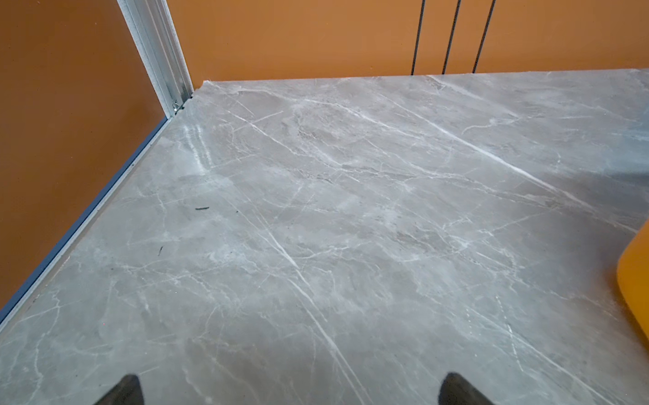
From the camera, how far is the bare table at <339, 232>? [metres] Round it.
Answer: 0.23 metres
Checking: how far is the spot at <559, 31> from my camera right now? [metres] Round it.
Answer: 0.38 metres
